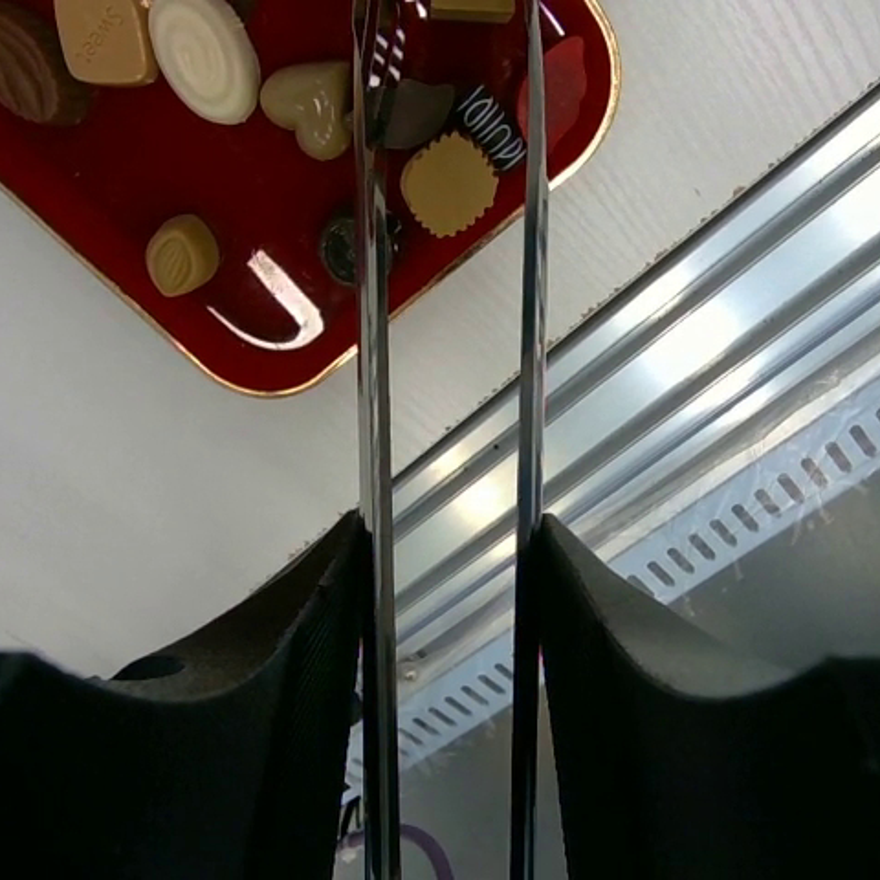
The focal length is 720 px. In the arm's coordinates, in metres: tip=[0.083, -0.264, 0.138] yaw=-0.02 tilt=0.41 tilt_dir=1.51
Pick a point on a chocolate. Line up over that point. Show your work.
Chocolate: at (208, 55)
Spot straight below the gripper: (446, 335)
Offset right in the picture: about -0.068 m
Offset up in the picture: about 0.090 m
Picture right, in the arm's axes = (cos(yaw), sin(yaw)) = (cos(-0.02), sin(-0.02)) = (1.000, -0.020)
Picture up, in the arm's axes = (-sin(yaw), cos(yaw)) = (0.020, 1.000)
Move = offset right * picture right + offset up * picture up = -0.068 * (1.000, -0.020) + 0.090 * (0.020, 1.000) = (-0.066, 0.091) m
Goal = tip + move = (0.083, -0.264) + (-0.066, 0.091) = (0.017, -0.173) m
Length of the move = sqrt((-0.066)^2 + 0.091^2) = 0.112 m
Already lined up (within 0.02 m)? 0.112 >= 0.02, so no
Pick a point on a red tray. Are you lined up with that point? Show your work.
Red tray: at (96, 184)
Spot straight below the gripper: (446, 335)
Offset right in the picture: about -0.114 m
Offset up in the picture: about 0.054 m
Picture right, in the arm's axes = (cos(yaw), sin(yaw)) = (cos(-0.02), sin(-0.02)) = (1.000, -0.020)
Picture up, in the arm's axes = (-sin(yaw), cos(yaw)) = (0.020, 1.000)
Move = offset right * picture right + offset up * picture up = -0.114 * (1.000, -0.020) + 0.054 * (0.020, 1.000) = (-0.113, 0.056) m
Goal = tip + move = (0.083, -0.264) + (-0.113, 0.056) = (-0.030, -0.208) m
Length of the move = sqrt((-0.113)^2 + 0.056^2) = 0.126 m
Lined up (within 0.02 m)? 0.126 >= 0.02, so no
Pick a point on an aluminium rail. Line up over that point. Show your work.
Aluminium rail: at (758, 351)
Spot straight below the gripper: (446, 335)
Offset right in the picture: about 0.116 m
Offset up in the picture: about -0.007 m
Picture right, in the arm's axes = (cos(yaw), sin(yaw)) = (cos(-0.02), sin(-0.02)) = (1.000, -0.020)
Picture up, in the arm's axes = (-sin(yaw), cos(yaw)) = (0.020, 1.000)
Move = offset right * picture right + offset up * picture up = 0.116 * (1.000, -0.020) + (-0.007) * (0.020, 1.000) = (0.116, -0.009) m
Goal = tip + move = (0.083, -0.264) + (0.116, -0.009) = (0.199, -0.273) m
Length of the move = sqrt(0.116^2 + (-0.009)^2) = 0.116 m
Already lined up (within 0.02 m)? 0.116 >= 0.02, so no
